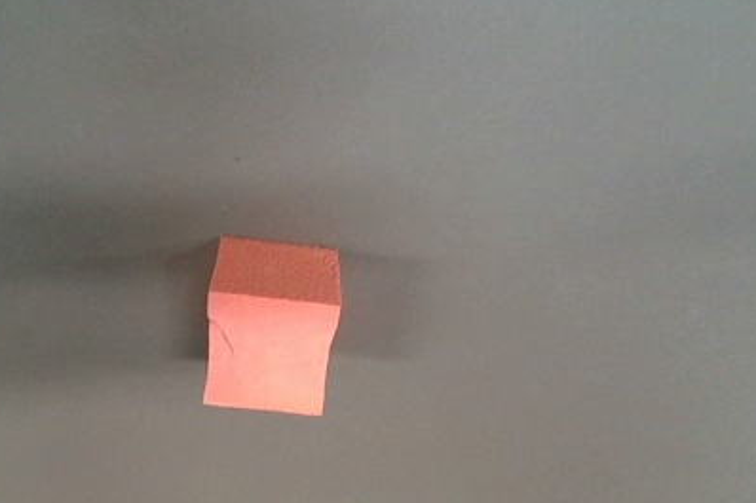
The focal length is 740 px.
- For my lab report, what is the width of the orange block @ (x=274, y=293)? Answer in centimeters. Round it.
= 5
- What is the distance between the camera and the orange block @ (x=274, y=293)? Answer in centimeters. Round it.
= 33
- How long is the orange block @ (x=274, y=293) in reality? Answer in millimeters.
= 82
